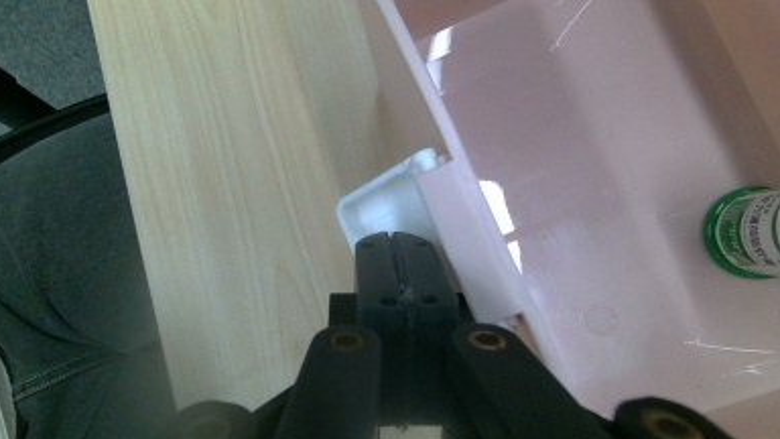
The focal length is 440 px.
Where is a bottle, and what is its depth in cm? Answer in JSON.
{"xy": [746, 232], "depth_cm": 16.8}
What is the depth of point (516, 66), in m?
0.206
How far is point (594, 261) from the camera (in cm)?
19.7
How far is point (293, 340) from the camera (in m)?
0.219
